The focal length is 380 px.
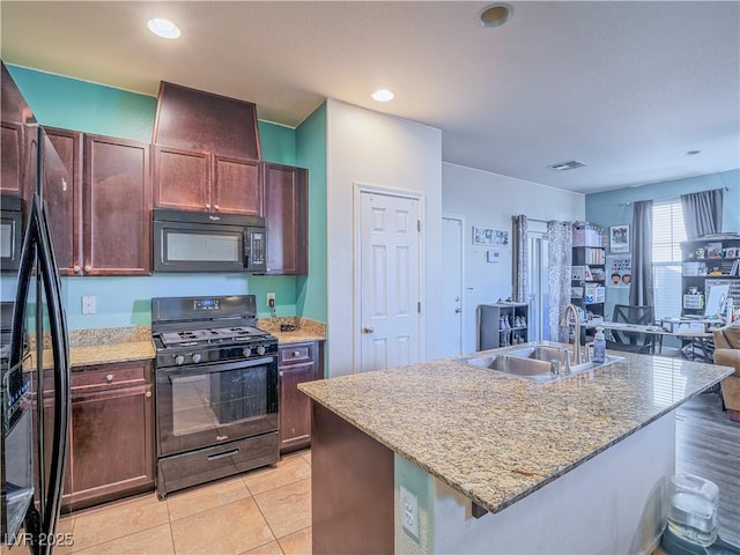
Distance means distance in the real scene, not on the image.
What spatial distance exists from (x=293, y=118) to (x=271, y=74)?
76 centimetres

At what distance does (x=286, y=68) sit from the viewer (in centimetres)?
257

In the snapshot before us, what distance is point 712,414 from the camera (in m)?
3.72

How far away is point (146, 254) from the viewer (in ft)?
8.84

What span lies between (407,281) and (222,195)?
1.67 m

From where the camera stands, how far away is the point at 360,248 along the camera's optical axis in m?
3.14

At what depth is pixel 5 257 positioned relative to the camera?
39.0 inches

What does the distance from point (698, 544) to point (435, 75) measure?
300 cm

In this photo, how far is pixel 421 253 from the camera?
11.5ft

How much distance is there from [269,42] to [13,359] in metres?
2.07

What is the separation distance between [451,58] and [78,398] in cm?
304

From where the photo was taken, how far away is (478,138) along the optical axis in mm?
3953

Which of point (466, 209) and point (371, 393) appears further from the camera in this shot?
point (466, 209)

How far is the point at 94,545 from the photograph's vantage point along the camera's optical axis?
1.99m

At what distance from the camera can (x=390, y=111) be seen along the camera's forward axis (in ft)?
10.7

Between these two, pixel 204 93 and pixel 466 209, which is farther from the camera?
pixel 466 209

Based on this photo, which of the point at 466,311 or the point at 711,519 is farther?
the point at 466,311

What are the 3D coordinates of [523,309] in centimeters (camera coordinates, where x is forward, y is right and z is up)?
(548, 219, -45)

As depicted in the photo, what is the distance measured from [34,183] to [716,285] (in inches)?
285

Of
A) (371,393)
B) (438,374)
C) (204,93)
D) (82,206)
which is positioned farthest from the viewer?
(204,93)

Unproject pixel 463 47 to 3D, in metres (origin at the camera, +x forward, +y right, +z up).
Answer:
(2.33, 0.56, 1.39)

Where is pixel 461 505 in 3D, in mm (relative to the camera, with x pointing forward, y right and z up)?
(1137, 272, -676)

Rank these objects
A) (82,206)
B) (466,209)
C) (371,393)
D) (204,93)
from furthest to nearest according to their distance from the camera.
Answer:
(466,209) > (204,93) > (82,206) > (371,393)
